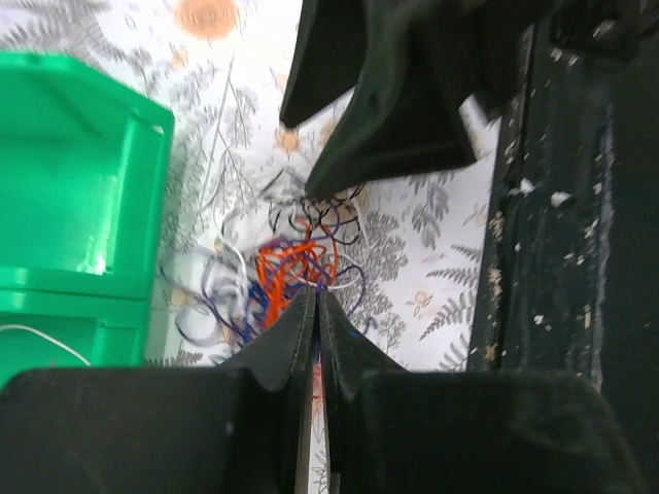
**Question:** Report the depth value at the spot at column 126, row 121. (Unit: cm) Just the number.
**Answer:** 24.9

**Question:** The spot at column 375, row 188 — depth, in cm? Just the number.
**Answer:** 28.7

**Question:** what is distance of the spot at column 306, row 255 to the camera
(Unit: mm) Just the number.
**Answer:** 273

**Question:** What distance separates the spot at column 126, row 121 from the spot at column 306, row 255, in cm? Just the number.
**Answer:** 14.1

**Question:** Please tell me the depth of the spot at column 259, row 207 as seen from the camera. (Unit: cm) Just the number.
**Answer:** 27.9

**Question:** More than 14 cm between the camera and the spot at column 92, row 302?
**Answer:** Yes.

